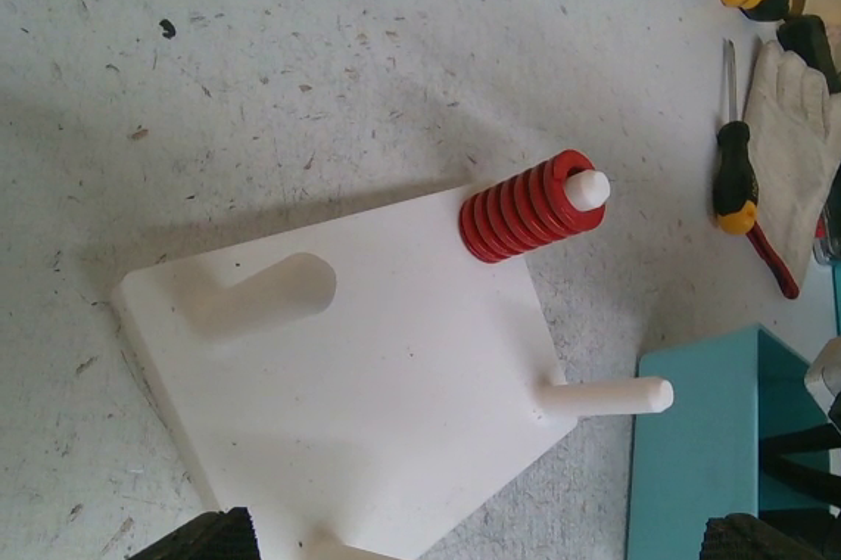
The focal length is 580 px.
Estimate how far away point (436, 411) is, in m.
0.213
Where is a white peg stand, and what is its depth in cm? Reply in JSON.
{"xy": [355, 400], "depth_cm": 19.1}
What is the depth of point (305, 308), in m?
0.124
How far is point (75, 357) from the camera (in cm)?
15.2
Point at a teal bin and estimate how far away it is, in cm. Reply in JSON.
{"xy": [741, 395], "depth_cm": 27.6}
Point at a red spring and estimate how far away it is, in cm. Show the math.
Position in the image: (522, 212)
Edges: (518, 176), (543, 245)
Span in pixels = √((543 - 518)² + (245 - 176)²) = 73 px
Real span ≈ 2.7 cm
Distance from the camera = focal length × real span / span in pixels = 580 × 2.7 / 73 = 21.5 cm
